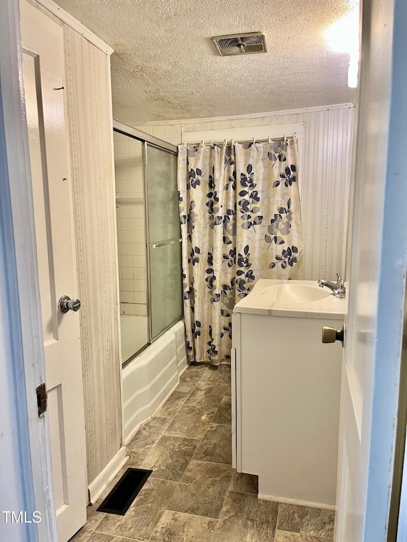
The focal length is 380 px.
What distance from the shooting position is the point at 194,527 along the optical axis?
1.70 meters

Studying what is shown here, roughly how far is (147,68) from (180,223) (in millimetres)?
1419

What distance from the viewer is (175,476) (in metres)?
2.04

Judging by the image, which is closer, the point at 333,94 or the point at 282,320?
the point at 282,320

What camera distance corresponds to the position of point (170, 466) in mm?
2121

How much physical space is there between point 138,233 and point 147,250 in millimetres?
144

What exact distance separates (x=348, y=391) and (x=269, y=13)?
1.52 m

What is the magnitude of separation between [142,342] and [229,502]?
1.25 m

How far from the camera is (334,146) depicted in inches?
117

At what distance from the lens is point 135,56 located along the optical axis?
201 centimetres

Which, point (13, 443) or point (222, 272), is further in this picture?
point (222, 272)

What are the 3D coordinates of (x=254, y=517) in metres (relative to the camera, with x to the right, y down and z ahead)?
(0.23, 1.13, 1.77)

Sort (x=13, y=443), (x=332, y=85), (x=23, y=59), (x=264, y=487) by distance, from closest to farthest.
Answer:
(x=13, y=443) < (x=23, y=59) < (x=264, y=487) < (x=332, y=85)

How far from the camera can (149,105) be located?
289 cm

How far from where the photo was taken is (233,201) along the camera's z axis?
3.24 m

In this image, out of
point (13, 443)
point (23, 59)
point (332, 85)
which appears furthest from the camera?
point (332, 85)

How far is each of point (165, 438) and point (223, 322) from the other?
4.12ft

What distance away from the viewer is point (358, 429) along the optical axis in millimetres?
707

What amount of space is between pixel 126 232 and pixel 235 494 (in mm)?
1808

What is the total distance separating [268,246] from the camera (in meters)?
3.20

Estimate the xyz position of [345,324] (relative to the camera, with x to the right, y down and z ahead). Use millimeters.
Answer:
(407, 153, 1102)

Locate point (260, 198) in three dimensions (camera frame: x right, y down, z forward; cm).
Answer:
(47, -60, 316)

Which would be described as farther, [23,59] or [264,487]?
[264,487]
